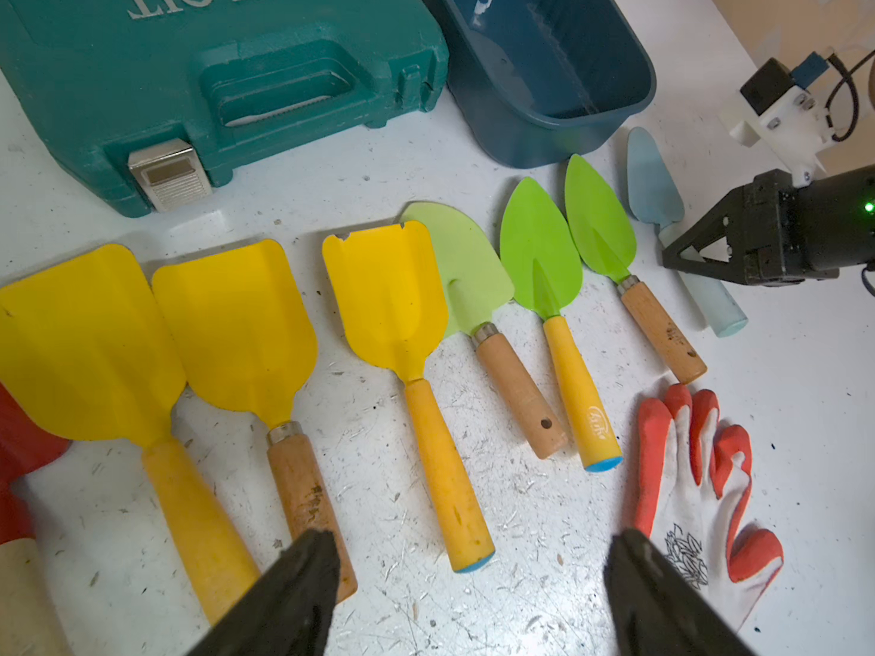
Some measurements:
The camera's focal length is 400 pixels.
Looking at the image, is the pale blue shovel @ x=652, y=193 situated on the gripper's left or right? Right.
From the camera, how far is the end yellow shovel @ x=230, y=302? 231 millimetres.
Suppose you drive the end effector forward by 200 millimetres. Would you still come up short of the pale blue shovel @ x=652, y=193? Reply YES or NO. YES.
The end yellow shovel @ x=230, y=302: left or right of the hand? Left.
